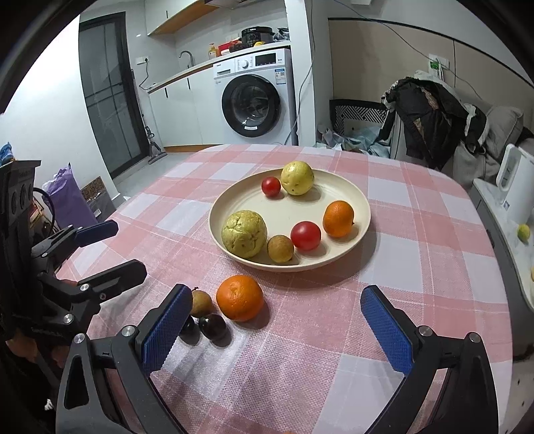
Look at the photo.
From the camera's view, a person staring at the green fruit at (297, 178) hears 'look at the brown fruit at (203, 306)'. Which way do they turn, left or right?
left
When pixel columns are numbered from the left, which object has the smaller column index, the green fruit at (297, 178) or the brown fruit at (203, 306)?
the brown fruit
